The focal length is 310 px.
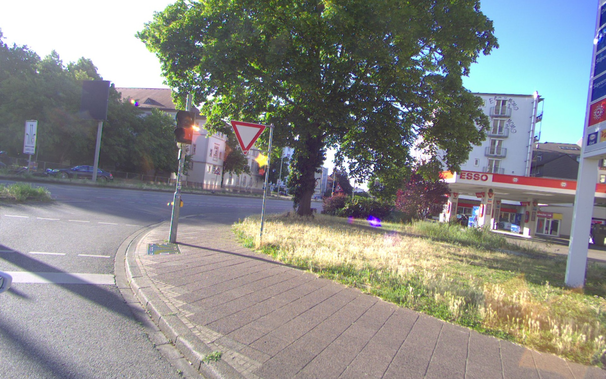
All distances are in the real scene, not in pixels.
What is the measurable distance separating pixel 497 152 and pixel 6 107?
194ft

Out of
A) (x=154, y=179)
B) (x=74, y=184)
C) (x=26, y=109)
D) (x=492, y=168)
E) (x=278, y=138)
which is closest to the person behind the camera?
(x=278, y=138)

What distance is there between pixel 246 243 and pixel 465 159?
30.4 feet

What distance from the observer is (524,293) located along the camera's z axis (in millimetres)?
5272

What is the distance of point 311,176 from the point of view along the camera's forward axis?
15.9m

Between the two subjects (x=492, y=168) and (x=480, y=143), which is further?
(x=492, y=168)

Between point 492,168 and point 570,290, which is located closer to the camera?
point 570,290

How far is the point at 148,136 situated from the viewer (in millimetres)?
41063

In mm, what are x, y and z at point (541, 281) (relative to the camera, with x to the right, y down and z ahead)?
(4973, 1678, 6528)

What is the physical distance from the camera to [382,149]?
10.2 metres

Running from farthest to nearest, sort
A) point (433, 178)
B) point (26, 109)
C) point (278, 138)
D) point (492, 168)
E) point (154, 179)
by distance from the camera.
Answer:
point (154, 179) → point (492, 168) → point (26, 109) → point (433, 178) → point (278, 138)

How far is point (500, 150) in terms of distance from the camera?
45211 mm

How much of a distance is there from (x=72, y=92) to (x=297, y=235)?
40.9 m

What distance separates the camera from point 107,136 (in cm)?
4070

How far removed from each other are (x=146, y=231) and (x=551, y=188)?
2563 cm

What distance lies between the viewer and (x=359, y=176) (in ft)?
35.0

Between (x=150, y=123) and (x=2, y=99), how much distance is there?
52.9 feet

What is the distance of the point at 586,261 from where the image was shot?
6.49 metres

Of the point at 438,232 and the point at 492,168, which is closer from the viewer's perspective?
the point at 438,232

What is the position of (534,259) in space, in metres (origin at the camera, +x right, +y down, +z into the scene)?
(7.91, 2.04, 10.71)

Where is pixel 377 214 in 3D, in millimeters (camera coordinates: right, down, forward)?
(4983, 1121, 21316)

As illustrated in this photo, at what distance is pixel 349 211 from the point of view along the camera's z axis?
21.7 m

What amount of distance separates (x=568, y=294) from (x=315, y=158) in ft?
38.2
